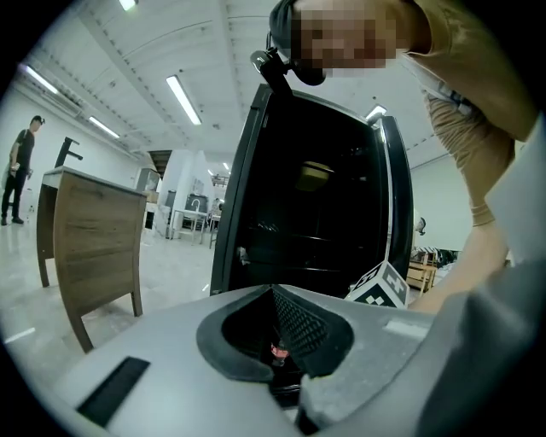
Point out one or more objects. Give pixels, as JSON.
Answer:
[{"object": "wooden cabinet", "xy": [86, 239]}]

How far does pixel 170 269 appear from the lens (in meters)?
1.300

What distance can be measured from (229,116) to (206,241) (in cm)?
320.5

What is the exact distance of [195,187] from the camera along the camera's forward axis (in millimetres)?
4196

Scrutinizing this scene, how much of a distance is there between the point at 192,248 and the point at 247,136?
3002 millimetres

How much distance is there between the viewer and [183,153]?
357.9 cm

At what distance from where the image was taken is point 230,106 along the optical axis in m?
2.077

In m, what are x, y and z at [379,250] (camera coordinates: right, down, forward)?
(0.273, 0.082, 0.268)

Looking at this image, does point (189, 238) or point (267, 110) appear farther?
point (189, 238)

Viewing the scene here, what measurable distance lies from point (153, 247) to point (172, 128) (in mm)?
3033

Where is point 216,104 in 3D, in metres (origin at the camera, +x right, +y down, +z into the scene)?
(-1.154, -2.360, 2.013)

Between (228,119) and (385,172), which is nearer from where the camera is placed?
(385,172)

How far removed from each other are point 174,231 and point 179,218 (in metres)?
0.371

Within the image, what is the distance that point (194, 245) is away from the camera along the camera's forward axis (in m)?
2.877

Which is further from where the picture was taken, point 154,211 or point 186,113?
point 154,211

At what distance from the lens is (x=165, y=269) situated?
1.258 meters

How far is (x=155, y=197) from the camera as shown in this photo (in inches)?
126.79

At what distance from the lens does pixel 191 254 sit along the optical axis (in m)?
2.117
